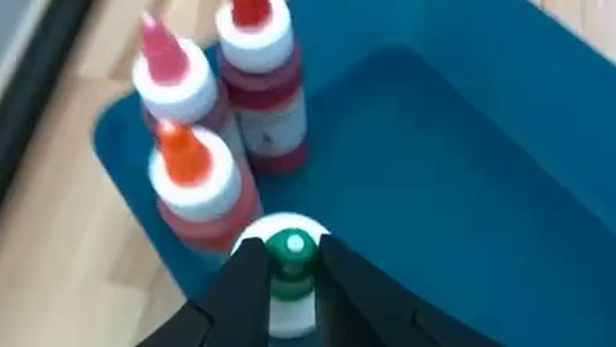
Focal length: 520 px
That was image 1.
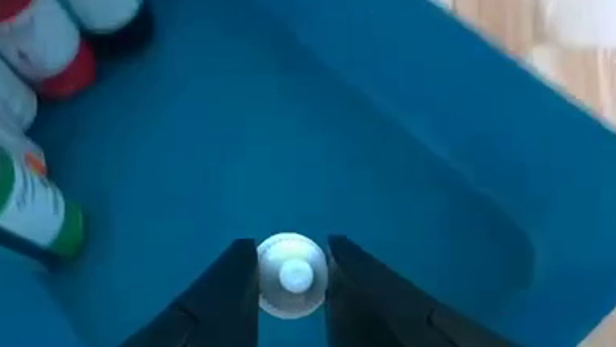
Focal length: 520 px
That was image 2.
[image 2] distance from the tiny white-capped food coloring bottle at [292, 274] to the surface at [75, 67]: 17.8 cm
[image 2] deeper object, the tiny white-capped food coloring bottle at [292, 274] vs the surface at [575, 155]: the surface at [575, 155]
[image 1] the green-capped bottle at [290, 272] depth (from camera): 10.5 cm
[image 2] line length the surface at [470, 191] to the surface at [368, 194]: 4.1 cm
